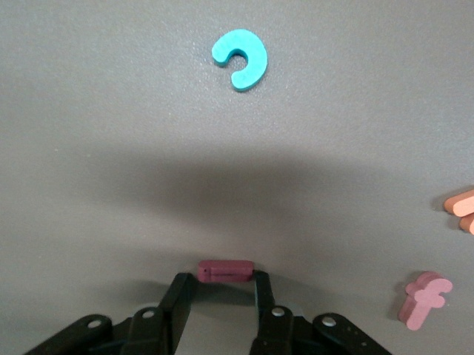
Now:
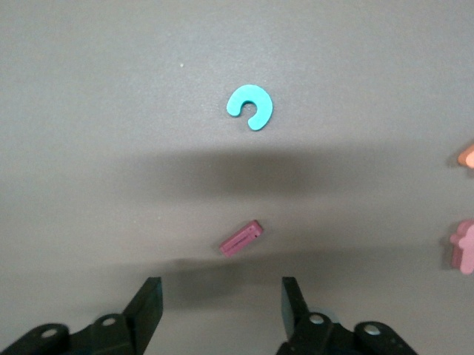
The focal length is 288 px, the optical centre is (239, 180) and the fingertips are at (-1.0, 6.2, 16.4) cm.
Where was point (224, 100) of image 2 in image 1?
[211, 40]
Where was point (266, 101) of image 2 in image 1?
[260, 56]
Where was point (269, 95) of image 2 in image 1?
[265, 50]
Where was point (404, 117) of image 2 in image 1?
[405, 137]
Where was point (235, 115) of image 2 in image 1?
[219, 62]
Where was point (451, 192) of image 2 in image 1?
[425, 237]
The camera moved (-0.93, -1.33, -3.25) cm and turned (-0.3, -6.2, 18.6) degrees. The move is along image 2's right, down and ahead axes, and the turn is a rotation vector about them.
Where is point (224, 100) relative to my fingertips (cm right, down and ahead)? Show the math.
In image 1: (211, 40)
Lens distortion: small
With the camera's turn undone = (211, 40) rotated by (0.3, 6.2, -18.6) degrees = (199, 51)
Shift in y = 51 - 100 = -49 px
Pixels from centre = 51 - 180 = -129 px
Depth = (focal length * move down - pixels from centre * move ahead) / shift = (288 * (-1.33) - (-129) * (-3.25)) / (-49) = (-383.04 - 419.25) / (-49) = -802.29 / (-49) = 16.4 cm
Right of the camera = (x - centre x) * depth / focal length = (224 - 239) * 16.4 / 288 = -0.9 cm
Down from the camera = (y - centre y) * depth / focal length = (100 - 180) * 16.4 / 288 = -4.6 cm
From the fingertips = (right, down, depth) - fingertips = (-0.9, -4.6, 16.4) - (-1.0, 6.2, 16.4) = (0.1, -10.8, 0.0) cm
If I closed now, would that point be between the fingertips? no
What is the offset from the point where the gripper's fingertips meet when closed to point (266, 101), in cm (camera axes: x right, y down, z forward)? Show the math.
In image 1: (260, 56)
Lens distortion: small
With the camera's turn undone = (260, 56) rotated by (0.3, 6.2, -18.6) degrees = (250, 48)
Shift in y = 48 - 101 = -53 px
Pixels from centre = 48 - 180 = -132 px
Depth = (focal length * move down - pixels from centre * move ahead) / shift = (288 * (-1.33) - (-132) * (-3.25)) / (-53) = (-383.04 - 429) / (-53) = -812.04 / (-53) = 15.3 cm
Right of the camera = (x - centre x) * depth / focal length = (266 - 239) * 15.3 / 288 = 1.4 cm
Down from the camera = (y - centre y) * depth / focal length = (101 - 180) * 15.3 / 288 = -4.2 cm
From the fingertips = (right, down, depth) - fingertips = (1.4, -4.2, 15.3) - (-1.0, 6.2, 16.4) = (2.4, -10.4, -1.1) cm
If I closed now, would that point be between the fingertips? no
